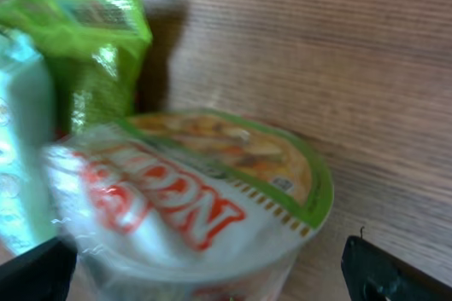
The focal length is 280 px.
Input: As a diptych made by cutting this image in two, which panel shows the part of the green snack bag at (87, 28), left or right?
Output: left
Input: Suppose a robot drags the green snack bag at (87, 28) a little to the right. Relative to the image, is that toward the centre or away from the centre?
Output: toward the centre
